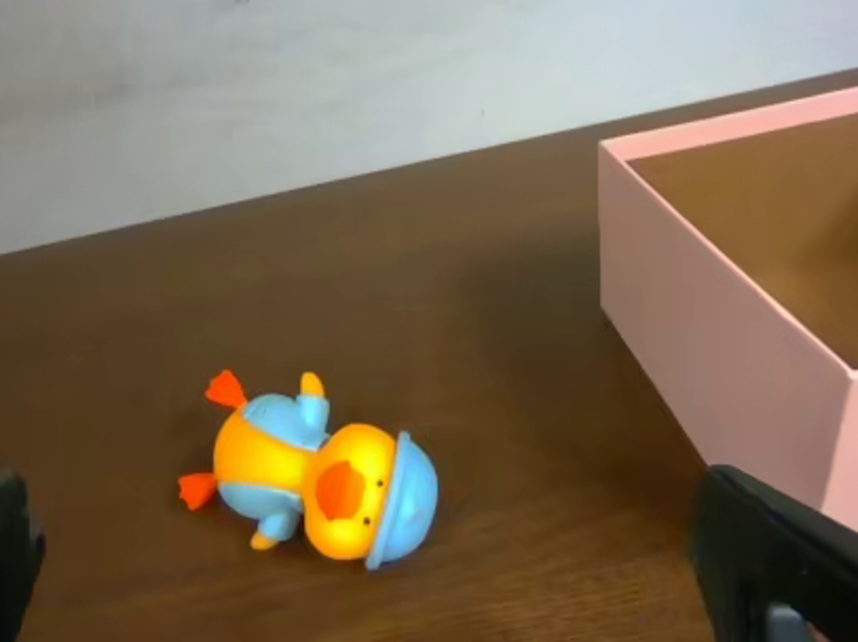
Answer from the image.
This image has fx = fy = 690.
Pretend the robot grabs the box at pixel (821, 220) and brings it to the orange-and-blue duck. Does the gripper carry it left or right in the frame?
Left.
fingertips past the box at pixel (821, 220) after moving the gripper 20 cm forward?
No.
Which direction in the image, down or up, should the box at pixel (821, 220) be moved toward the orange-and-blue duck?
Down.
